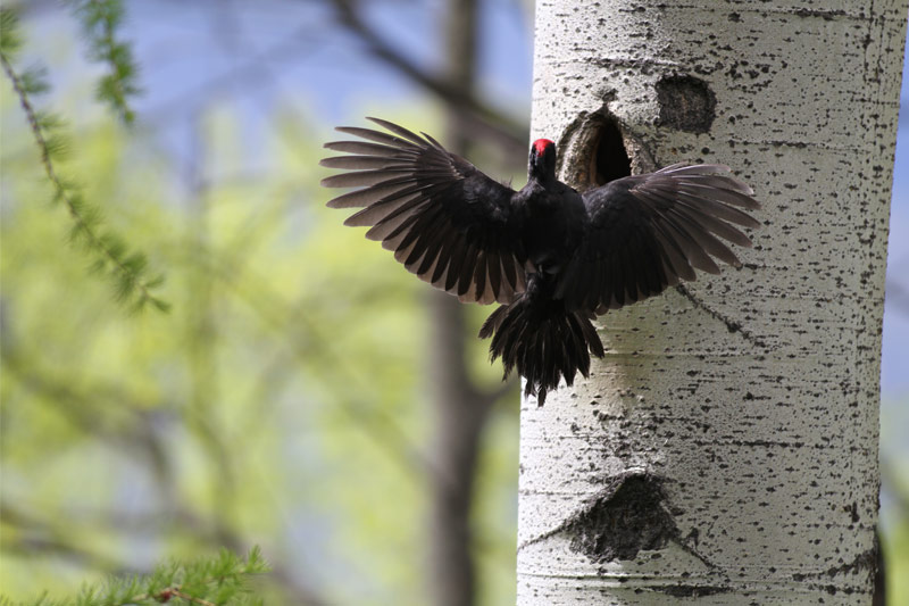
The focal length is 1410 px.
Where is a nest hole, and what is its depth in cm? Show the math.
Location: (608, 155)
Endpoints: (605, 184), (611, 117)
Apparent span = √((611 − 605)² + (184 − 117)²) = 67 px
Physical span ≈ 9.5 cm
Depth = focal length × physical span / apparent span = 1410 × 9.5 / 67 = 199.9 cm
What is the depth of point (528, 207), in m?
1.815
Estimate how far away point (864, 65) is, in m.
1.816
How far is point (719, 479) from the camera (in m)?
1.742
